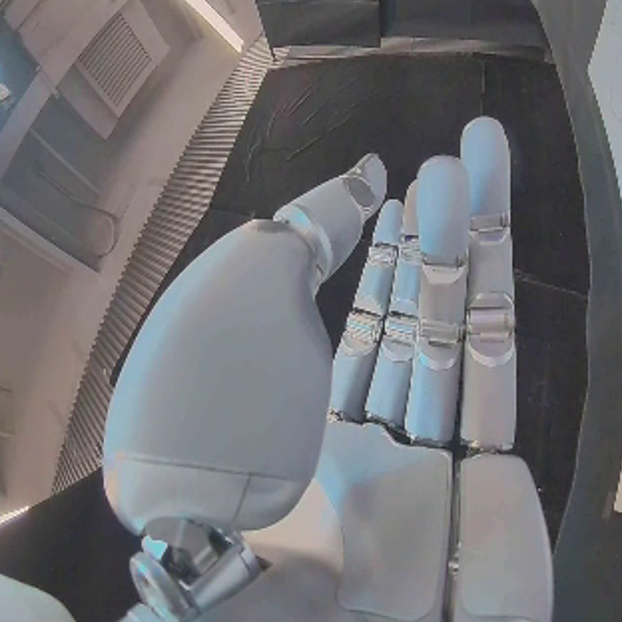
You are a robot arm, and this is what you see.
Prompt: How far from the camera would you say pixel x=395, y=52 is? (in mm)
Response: About 1014mm from the camera.

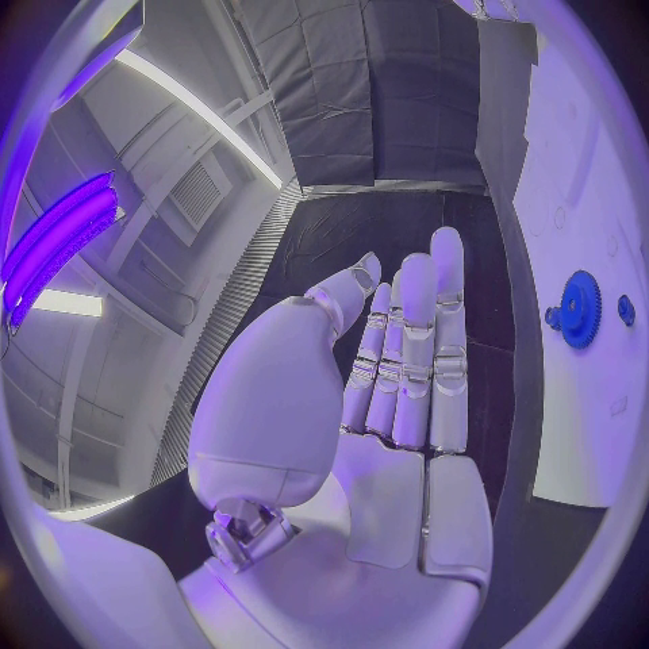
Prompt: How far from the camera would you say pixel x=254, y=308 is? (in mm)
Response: About 1265mm from the camera.

